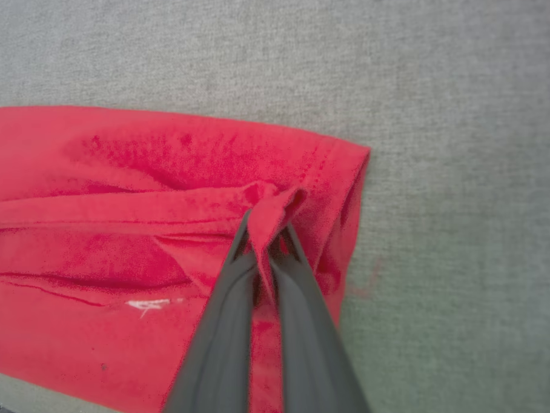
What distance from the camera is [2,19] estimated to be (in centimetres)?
19.6

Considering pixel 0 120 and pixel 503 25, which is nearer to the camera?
pixel 503 25

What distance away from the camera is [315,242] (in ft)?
0.362

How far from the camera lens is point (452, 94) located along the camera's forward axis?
11.1 cm

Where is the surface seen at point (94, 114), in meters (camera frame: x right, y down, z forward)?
(-0.095, -0.049, 0.149)

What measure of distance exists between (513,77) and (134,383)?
0.663 feet

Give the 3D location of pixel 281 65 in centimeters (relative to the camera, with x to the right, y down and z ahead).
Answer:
(0.3, -6.2, 12.8)

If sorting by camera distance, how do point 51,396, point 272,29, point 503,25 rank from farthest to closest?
point 51,396
point 272,29
point 503,25

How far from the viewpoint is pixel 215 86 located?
136mm

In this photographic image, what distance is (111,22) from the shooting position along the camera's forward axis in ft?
0.526

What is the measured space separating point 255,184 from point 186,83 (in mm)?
68

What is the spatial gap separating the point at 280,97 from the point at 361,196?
5.4cm

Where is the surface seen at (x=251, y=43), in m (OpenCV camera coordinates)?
(-0.011, -0.075, 0.134)

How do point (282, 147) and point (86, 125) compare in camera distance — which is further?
point (86, 125)

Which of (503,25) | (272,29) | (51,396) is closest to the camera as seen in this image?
(503,25)

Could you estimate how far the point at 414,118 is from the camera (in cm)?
11.3

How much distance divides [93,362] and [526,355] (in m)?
0.181

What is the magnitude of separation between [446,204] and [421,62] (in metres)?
0.056

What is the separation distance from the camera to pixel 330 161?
11.2 cm

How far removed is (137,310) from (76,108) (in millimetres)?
114

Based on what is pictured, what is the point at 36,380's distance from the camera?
155mm

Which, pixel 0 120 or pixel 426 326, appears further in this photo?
pixel 0 120

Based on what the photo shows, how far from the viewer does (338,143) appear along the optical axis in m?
0.114
